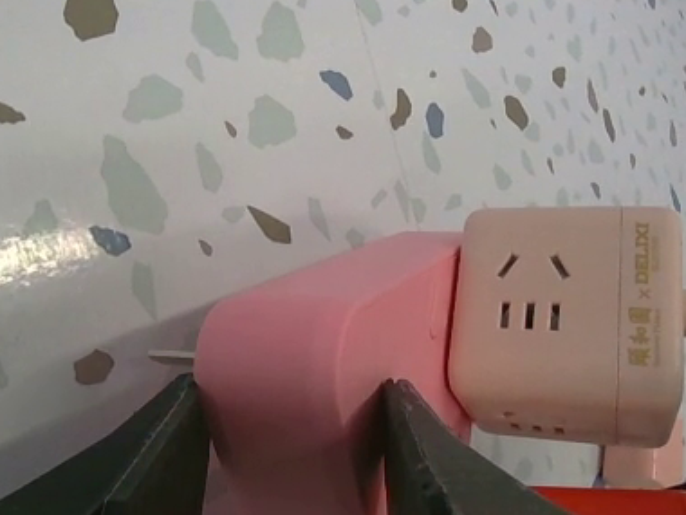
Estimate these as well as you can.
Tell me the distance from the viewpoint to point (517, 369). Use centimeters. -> I'd say 17.9 centimeters.
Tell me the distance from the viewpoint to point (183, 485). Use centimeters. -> That's 11.0 centimeters.
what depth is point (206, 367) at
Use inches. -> Close to 5.1 inches.
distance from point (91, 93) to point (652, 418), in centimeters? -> ~15.9 centimeters
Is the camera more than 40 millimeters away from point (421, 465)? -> yes
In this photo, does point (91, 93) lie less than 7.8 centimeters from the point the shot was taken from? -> no
